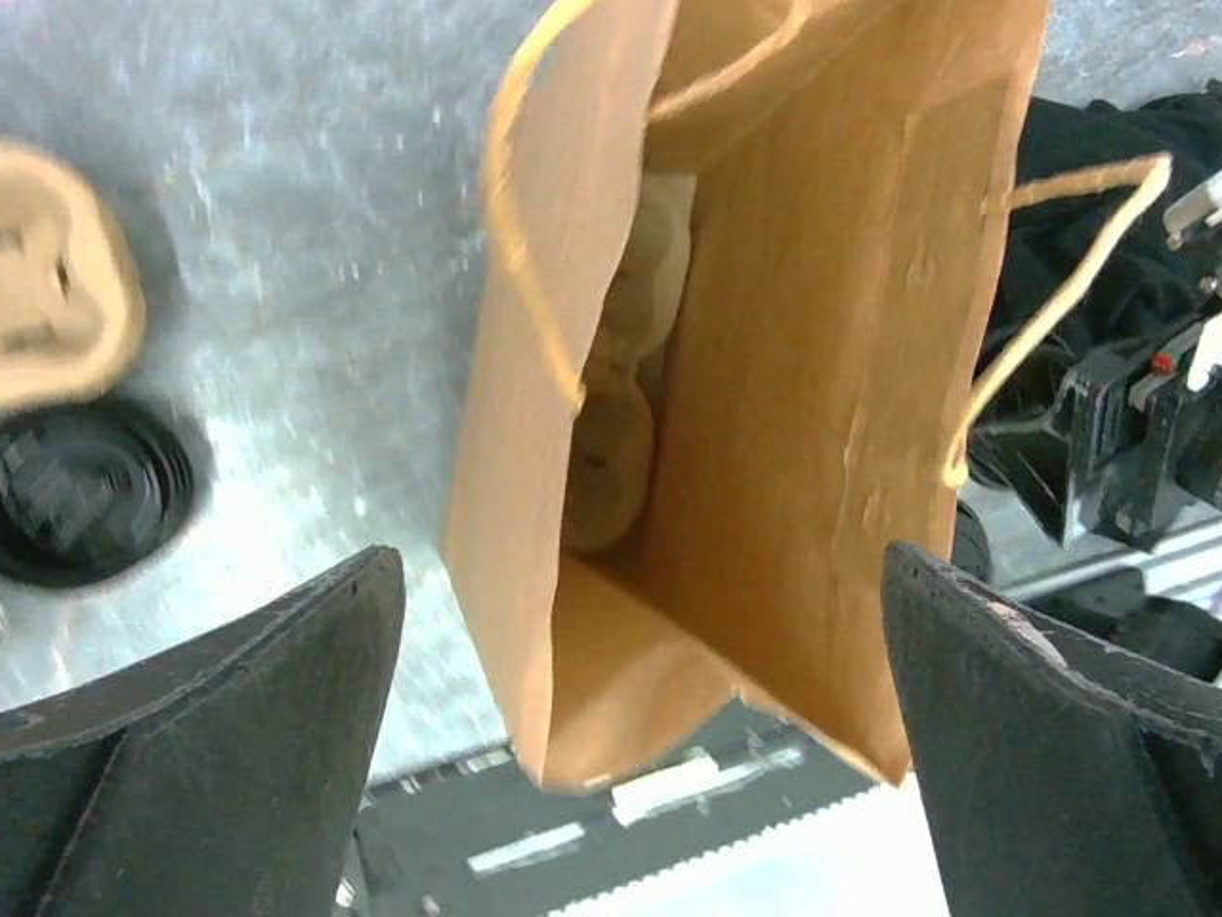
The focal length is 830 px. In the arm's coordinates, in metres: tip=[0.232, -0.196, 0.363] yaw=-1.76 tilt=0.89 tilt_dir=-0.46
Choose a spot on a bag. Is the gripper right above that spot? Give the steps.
Bag: at (835, 106)
Spot straight below the gripper: (455, 476)
Offset right in the image ~ 0.132 m
Offset up in the image ~ 0.155 m
Image right, in the arm's axes = (cos(yaw), sin(yaw)) = (cos(-1.76), sin(-1.76)) = (-0.188, -0.982)
Image up, in the arm's axes = (-sin(yaw), cos(yaw)) = (0.982, -0.188)
Move = offset right * image right + offset up * image up = 0.132 * (-0.188, -0.982) + 0.155 * (0.982, -0.188) = (0.127, -0.159) m
Goal = tip + move = (0.232, -0.196) + (0.127, -0.159) = (0.359, -0.355) m
Length of the move = sqrt(0.127**2 + (-0.159)**2) = 0.203 m
Lined up (within 0.02 m)? 0.203 >= 0.02, so no
